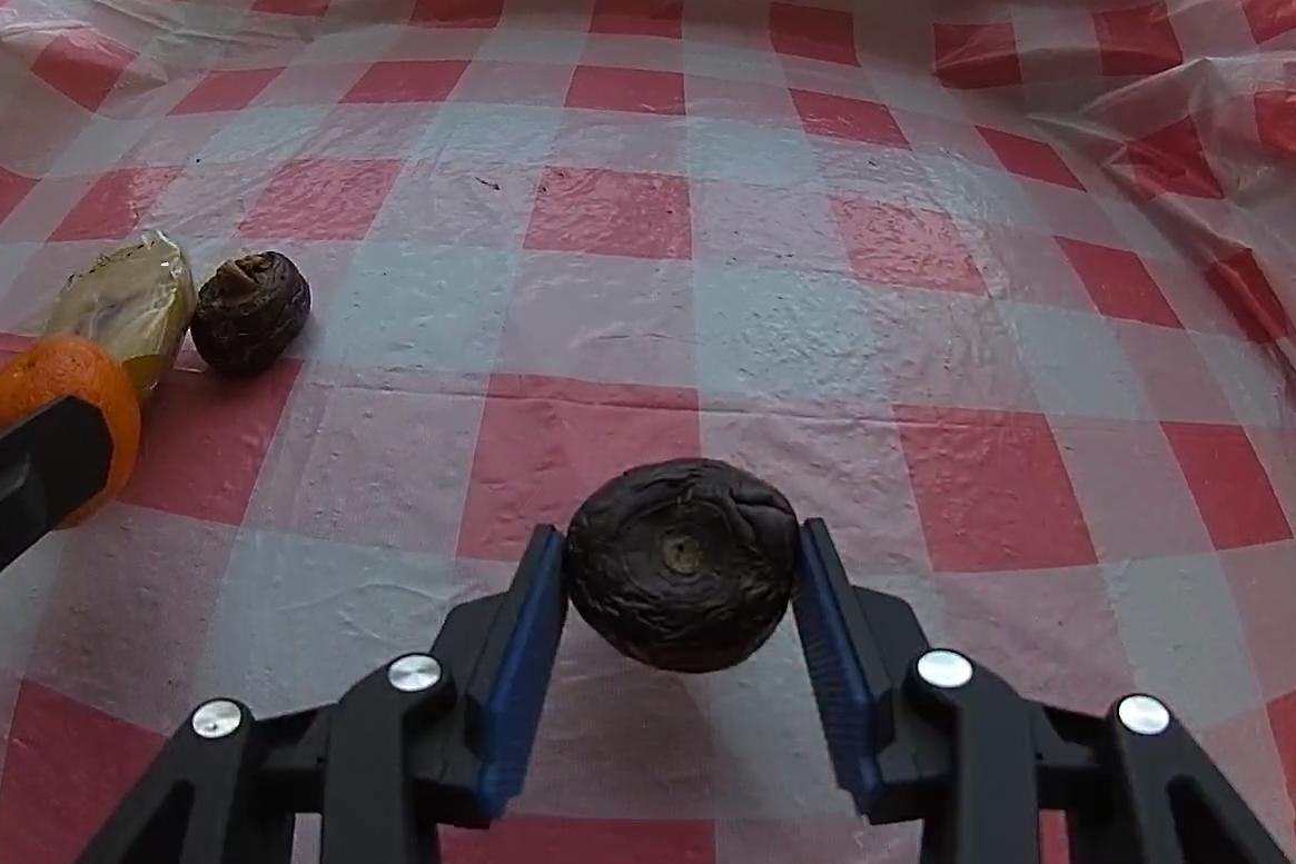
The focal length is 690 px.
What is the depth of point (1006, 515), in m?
0.17
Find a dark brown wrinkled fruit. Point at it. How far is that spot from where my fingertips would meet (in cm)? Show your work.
Where the fingertips would meet: at (688, 564), depth ≈ 12.9 cm
Dark brown wrinkled fruit: at (682, 554), depth ≈ 11.3 cm
Forward = object depth - fingertip depth = 11.3 - 12.9 = -1.6 cm
Right of the fingertips ≈ -0.1 cm
Down from the fingertips ≈ -0.6 cm
Distance = √(forward² + right² + down²) = √((-1.6)² + (-0.1)² + (-0.6)²) = 1.7 cm
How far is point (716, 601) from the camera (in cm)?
10.6
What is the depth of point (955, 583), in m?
0.16
